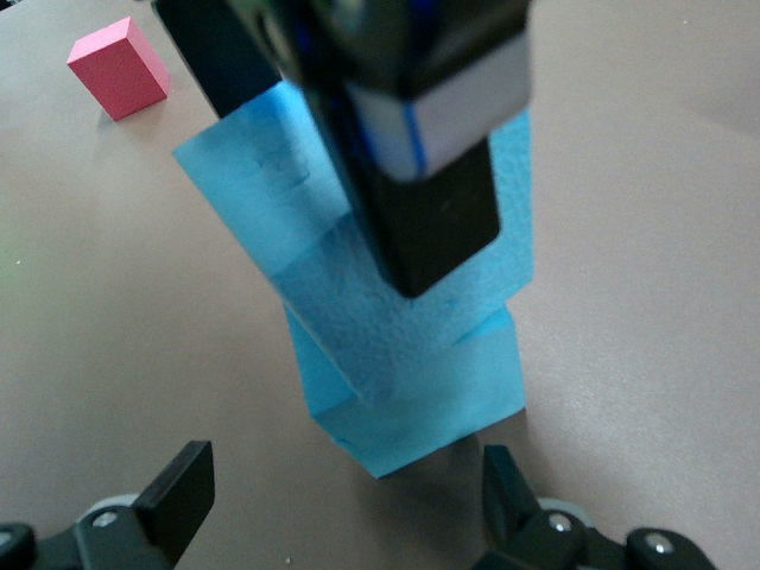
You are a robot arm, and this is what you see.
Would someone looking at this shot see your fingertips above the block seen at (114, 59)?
No.

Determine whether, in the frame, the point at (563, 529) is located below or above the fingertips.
In the frame, the point at (563, 529) is below the fingertips.

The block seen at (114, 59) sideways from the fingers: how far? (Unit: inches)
Something like 9.1 in left.

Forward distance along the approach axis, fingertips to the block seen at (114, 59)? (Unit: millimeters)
284 mm or so.

